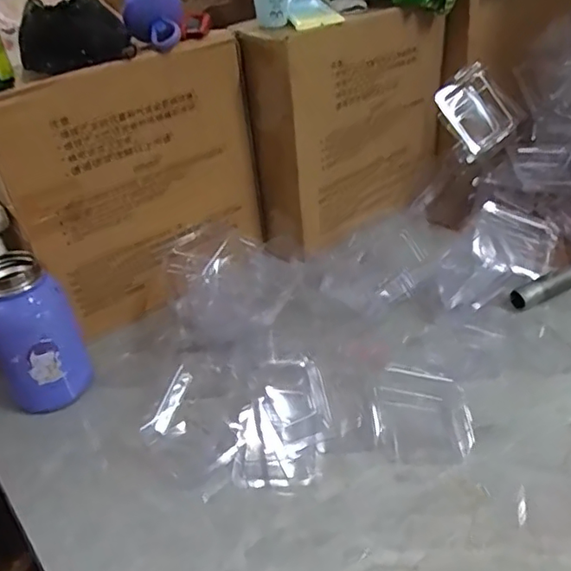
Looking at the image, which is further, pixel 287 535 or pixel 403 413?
pixel 403 413

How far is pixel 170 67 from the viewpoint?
22.93 inches

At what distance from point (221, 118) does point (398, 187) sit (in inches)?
11.44

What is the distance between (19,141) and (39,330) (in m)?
0.167

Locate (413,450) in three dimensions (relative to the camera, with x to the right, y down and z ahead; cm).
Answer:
(10.6, 13.6, 46.9)

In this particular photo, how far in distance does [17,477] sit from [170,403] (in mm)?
142

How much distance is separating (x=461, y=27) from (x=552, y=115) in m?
0.164

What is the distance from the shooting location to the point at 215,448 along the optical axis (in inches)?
19.12

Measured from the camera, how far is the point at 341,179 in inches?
28.84

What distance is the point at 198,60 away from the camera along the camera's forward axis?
1.980 ft

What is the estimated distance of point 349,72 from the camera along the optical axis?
67.2 centimetres

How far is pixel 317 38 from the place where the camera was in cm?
61.3

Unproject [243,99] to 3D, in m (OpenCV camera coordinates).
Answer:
(-0.047, -0.209, 0.646)

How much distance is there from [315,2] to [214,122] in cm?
19.0

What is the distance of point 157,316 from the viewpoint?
0.658 m

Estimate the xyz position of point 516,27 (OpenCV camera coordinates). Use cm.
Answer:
(31.9, -35.7, 79.5)

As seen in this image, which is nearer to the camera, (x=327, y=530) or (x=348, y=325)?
(x=327, y=530)

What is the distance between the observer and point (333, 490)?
1.481ft

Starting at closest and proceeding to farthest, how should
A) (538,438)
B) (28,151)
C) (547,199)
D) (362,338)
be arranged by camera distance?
(538,438)
(28,151)
(362,338)
(547,199)

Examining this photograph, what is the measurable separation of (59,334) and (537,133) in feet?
2.083

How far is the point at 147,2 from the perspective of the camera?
0.583 meters

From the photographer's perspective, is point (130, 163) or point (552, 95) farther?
point (552, 95)

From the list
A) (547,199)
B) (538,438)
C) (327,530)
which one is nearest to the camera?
(327,530)
